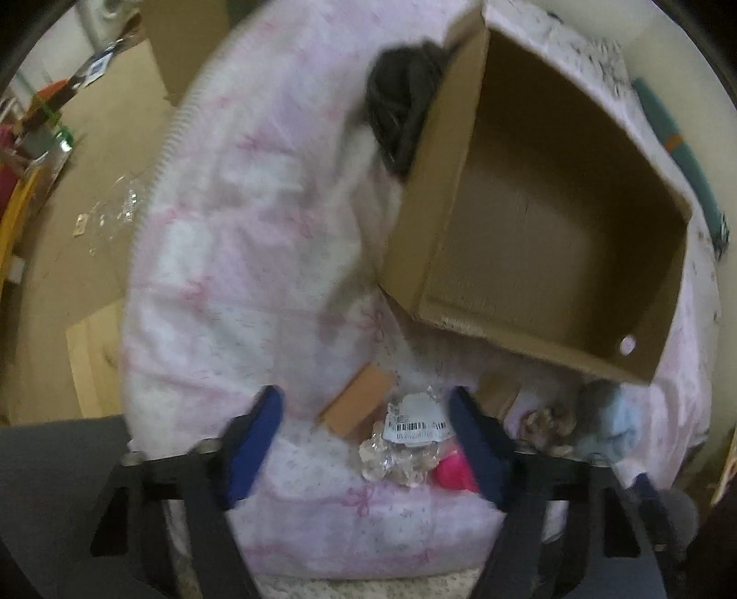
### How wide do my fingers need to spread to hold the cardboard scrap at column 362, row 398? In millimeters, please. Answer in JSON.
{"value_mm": 25}

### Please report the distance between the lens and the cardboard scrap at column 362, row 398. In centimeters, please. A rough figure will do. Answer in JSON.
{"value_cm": 18}

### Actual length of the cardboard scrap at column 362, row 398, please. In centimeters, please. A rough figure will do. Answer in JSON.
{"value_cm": 5}

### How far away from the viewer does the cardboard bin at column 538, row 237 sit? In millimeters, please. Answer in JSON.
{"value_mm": 222}

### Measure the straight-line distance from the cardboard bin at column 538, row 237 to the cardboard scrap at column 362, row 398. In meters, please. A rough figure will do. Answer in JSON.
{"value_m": 0.21}

